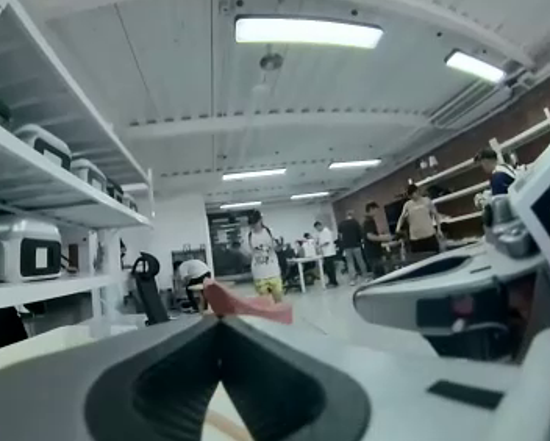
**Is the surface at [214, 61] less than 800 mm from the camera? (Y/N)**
N

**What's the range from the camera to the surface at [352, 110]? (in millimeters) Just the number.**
3407

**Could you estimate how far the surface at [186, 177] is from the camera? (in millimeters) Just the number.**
4549

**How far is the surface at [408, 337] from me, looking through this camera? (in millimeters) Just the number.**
2242

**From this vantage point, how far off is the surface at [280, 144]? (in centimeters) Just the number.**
410.8

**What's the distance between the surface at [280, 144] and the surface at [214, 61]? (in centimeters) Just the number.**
228.2

